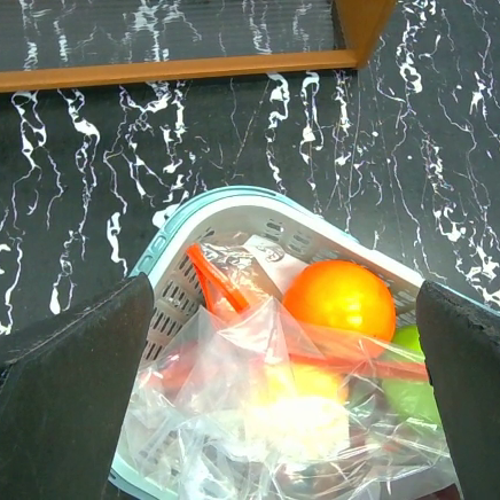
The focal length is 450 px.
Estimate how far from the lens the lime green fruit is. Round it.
~12 inches

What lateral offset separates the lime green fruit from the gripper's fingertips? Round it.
3 inches right

